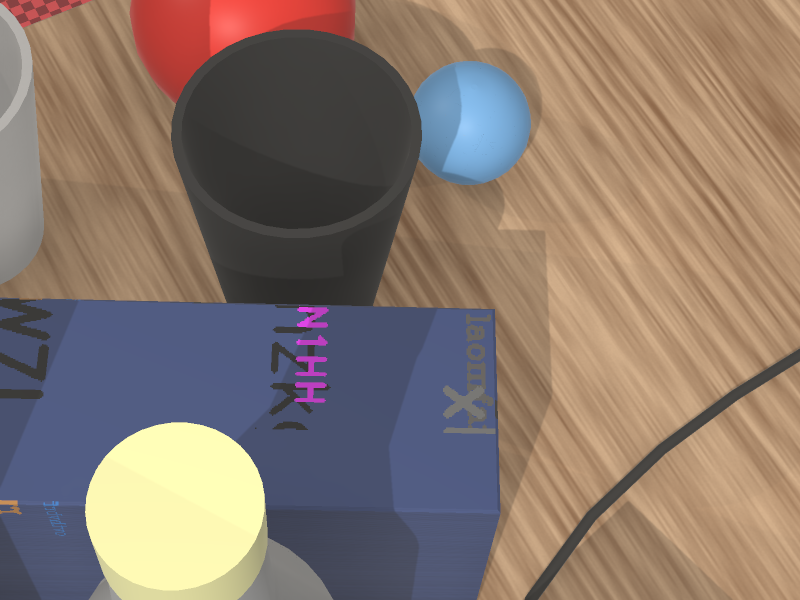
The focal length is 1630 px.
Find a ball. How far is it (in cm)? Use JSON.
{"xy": [472, 122], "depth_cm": 54.3}
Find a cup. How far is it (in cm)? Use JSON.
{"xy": [297, 165], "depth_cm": 53.5}
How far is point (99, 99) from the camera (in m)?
0.588
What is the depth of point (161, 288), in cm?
55.3
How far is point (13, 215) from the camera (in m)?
0.518
